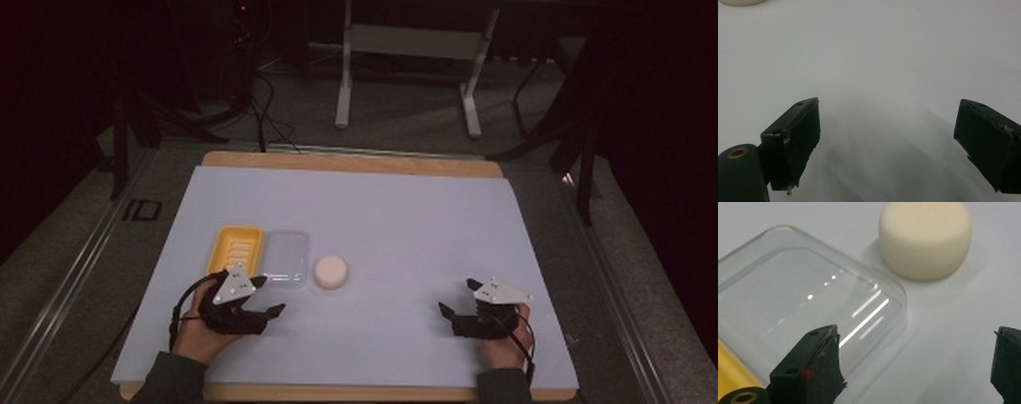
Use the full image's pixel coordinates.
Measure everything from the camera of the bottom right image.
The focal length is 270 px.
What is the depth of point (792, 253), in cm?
22.1
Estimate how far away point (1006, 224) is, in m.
0.224
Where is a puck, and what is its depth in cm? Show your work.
Position in the image: (926, 232)
Endpoints: (879, 236), (970, 236)
Size in the image = 970 - 879 = 91 px
Actual size ~ 6.0 cm
Depth = focal length * actual size / size in the image = 270 * 6.0 / 91 = 17.8 cm
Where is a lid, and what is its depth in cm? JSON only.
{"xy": [797, 294], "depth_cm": 19.4}
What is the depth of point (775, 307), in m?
0.188
